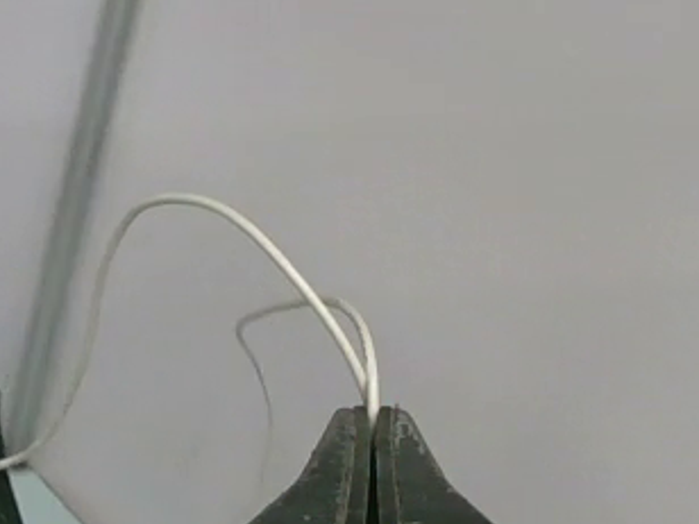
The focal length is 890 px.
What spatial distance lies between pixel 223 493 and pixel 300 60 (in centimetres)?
44.1

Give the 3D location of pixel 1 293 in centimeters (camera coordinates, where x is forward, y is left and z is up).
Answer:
(105.4, 40.8, -3.8)

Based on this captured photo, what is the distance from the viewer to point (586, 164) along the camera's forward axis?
25.97 inches

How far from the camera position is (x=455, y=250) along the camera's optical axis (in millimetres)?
732

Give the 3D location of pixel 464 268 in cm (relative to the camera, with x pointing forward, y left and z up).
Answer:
(72.7, -9.4, -0.6)

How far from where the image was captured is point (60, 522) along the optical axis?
105.5cm

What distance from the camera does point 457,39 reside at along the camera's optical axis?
0.730 meters

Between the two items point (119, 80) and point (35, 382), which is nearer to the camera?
point (119, 80)

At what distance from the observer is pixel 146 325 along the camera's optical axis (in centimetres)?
98.8

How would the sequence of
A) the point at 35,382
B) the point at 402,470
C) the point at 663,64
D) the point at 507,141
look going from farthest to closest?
the point at 35,382 → the point at 507,141 → the point at 663,64 → the point at 402,470

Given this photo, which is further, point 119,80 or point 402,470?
point 119,80

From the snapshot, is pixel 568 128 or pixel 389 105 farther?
pixel 389 105

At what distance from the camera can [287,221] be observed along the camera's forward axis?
851 mm

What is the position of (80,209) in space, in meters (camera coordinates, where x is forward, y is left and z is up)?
(1.054, 0.313, 0.060)

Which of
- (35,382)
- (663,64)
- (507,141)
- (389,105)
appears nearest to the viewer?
(663,64)

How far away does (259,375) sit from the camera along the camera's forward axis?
879mm

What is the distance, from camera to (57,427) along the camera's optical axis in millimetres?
1084

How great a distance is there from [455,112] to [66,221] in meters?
0.534

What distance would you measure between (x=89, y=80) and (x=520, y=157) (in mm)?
547

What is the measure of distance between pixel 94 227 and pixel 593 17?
2.084ft

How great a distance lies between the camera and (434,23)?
74.5cm

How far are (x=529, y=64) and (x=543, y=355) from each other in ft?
0.734

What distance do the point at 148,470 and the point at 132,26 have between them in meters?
0.492
